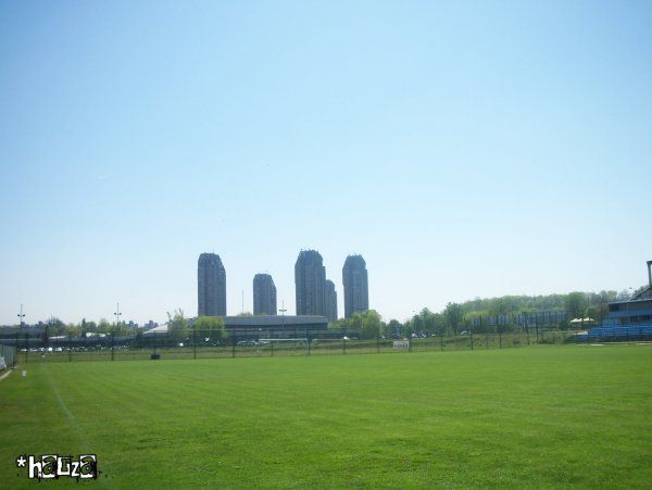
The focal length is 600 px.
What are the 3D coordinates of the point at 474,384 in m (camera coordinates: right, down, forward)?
(5.92, 5.55, 23.88)

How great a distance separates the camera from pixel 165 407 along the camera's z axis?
63.0ft

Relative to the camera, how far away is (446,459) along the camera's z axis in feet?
33.7

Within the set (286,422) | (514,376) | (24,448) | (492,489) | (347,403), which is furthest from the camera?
(514,376)

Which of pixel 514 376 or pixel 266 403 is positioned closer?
pixel 266 403

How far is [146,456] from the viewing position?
11.3 m

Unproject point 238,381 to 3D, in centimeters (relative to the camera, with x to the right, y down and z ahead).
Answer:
(-439, 687, 3000)

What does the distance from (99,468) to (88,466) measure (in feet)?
1.17

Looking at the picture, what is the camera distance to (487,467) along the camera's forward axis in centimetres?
955

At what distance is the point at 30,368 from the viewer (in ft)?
165

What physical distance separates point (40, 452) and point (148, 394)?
12216 mm

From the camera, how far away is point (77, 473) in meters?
10.3

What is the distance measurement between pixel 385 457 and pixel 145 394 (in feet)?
52.4

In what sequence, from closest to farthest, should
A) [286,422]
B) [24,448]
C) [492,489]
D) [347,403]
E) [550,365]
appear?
[492,489], [24,448], [286,422], [347,403], [550,365]

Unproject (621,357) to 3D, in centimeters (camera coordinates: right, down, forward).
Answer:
(1956, 749, 3966)

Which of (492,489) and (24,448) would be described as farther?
(24,448)

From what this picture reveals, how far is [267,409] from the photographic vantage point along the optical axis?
18.0m

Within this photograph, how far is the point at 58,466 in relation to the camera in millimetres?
10719

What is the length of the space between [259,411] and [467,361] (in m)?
29.9

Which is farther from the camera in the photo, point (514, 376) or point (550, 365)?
point (550, 365)

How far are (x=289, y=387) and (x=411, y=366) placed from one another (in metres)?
15.6

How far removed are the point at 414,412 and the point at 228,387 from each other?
41.7ft

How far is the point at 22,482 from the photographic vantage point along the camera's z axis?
961 centimetres
